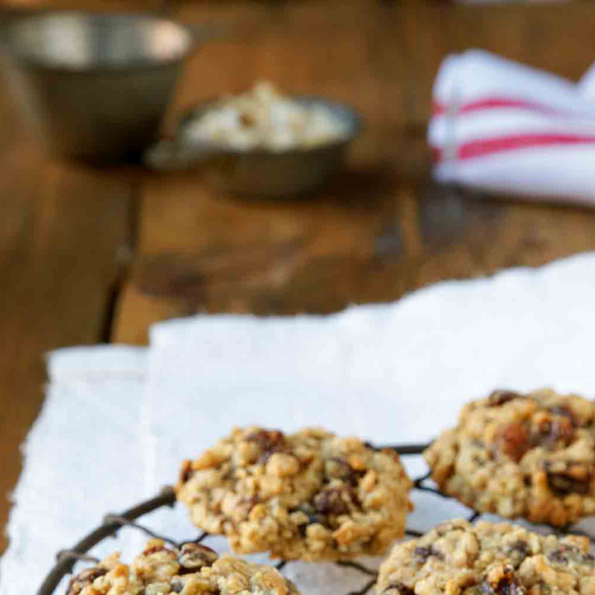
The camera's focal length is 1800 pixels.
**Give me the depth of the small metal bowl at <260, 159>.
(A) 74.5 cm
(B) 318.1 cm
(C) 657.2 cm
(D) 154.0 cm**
(A)

